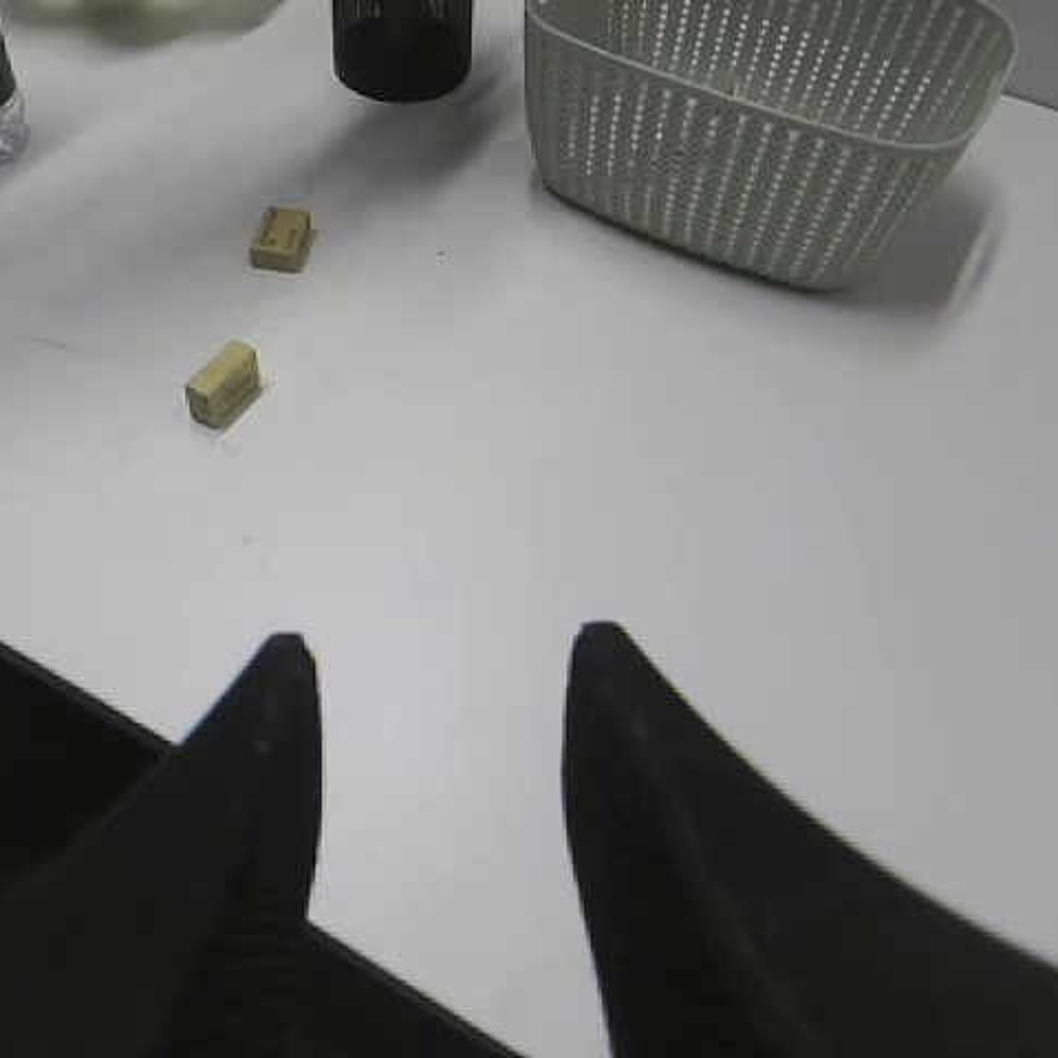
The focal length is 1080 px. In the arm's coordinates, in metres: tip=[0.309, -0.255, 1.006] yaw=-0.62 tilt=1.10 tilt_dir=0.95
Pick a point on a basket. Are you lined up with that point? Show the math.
Basket: at (763, 133)
Going straight down, the gripper lands: below the picture
Offset right in the picture ≈ 0.136 m
Offset up in the picture ≈ 0.336 m
Picture right, in the arm's axes = (cos(yaw), sin(yaw)) = (cos(-0.62), sin(-0.62)) = (0.814, -0.581)
Picture up, in the arm's axes = (-sin(yaw), cos(yaw)) = (0.581, 0.814)
Move = offset right · picture right + offset up · picture up = 0.136 · (0.814, -0.581) + 0.336 · (0.581, 0.814) = (0.306, 0.194) m
Goal = tip + move = (0.309, -0.255) + (0.306, 0.194) = (0.615, -0.061) m
Distance to move = √(0.306² + 0.194²) = 0.362 m
Lined up (within 0.02 m)? 0.362 ≥ 0.02, so no
